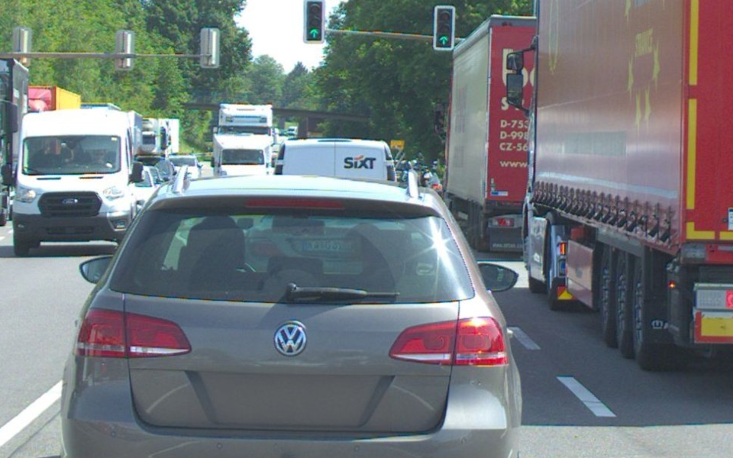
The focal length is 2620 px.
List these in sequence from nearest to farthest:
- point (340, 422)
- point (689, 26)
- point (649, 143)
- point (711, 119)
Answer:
point (340, 422) → point (711, 119) → point (689, 26) → point (649, 143)

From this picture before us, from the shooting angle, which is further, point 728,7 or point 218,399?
point 728,7

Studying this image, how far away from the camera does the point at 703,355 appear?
1946 cm

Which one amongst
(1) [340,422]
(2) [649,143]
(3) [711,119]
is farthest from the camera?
(2) [649,143]

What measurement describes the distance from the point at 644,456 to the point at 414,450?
5167 mm

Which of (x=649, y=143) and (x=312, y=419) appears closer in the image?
(x=312, y=419)

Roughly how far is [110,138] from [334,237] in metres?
36.7

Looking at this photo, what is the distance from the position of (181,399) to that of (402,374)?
77cm

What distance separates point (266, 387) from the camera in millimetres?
9111

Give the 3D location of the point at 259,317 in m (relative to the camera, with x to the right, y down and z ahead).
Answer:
(-0.37, 0.31, 9.13)

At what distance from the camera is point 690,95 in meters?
17.8

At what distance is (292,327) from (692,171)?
836cm

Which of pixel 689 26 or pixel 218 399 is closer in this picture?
pixel 218 399

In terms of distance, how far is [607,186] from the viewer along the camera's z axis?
23852 millimetres

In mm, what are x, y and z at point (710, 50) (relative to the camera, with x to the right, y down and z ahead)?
(2190, -1129, 16627)

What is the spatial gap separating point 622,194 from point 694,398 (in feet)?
17.8

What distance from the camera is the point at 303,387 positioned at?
9.12 meters

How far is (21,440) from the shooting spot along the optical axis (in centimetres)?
1413

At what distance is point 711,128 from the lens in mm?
16488

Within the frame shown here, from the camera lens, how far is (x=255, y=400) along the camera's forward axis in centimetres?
914

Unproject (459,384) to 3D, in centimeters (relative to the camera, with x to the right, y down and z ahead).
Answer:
(32, 54, 909)

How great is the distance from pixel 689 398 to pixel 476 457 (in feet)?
28.8

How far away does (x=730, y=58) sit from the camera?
653 inches
